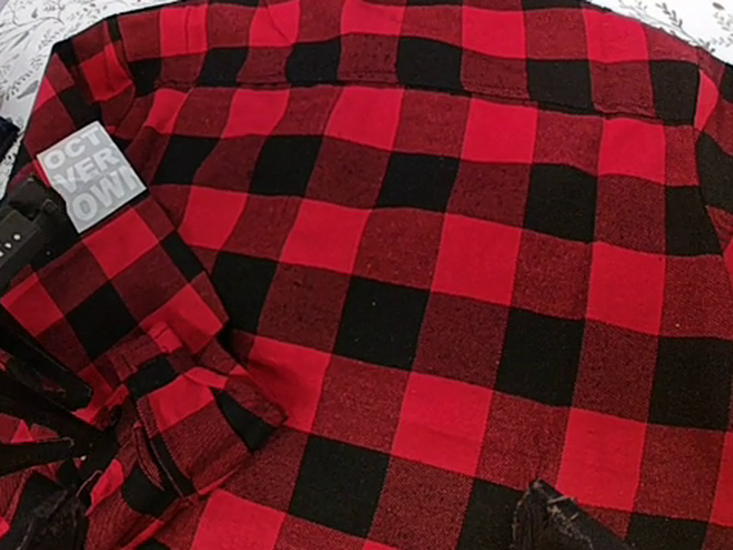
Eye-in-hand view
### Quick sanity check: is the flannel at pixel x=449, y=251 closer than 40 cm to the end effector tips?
Yes

